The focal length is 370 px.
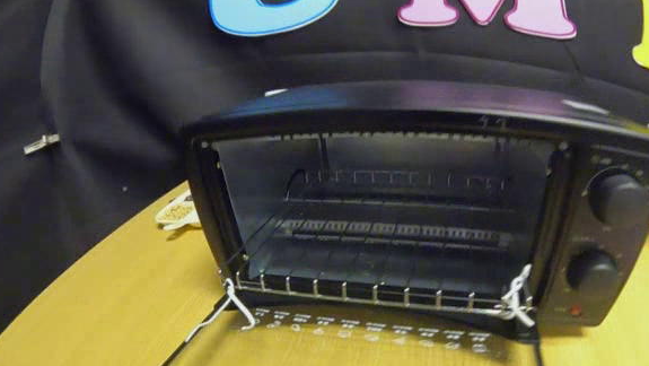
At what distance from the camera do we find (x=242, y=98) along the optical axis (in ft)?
2.46

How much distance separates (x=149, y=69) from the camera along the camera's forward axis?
0.73 meters

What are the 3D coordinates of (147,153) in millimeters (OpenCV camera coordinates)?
(-402, -104, 783)

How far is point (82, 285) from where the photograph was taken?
45.1 centimetres

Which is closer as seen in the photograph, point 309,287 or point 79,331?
point 309,287

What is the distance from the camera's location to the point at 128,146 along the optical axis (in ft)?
2.50

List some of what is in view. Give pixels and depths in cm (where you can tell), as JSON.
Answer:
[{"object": "wire rack", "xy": [383, 251]}, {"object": "small dish", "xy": [177, 212], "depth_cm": 55.7}, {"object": "toaster oven", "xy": [429, 201]}]

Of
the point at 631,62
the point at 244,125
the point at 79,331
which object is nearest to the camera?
the point at 244,125

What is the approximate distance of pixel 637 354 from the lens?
0.19 m

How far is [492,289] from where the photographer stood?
0.24m

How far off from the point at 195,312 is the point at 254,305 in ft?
0.26

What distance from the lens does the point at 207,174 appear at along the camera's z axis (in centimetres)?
26.8

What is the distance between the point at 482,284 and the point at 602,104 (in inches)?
25.42

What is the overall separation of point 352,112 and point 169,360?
276mm

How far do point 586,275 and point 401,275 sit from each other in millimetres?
144

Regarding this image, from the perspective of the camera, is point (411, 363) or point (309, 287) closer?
point (411, 363)

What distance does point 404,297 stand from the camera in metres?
0.26

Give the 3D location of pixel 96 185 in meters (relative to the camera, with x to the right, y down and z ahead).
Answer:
(-0.512, -0.035, 0.724)
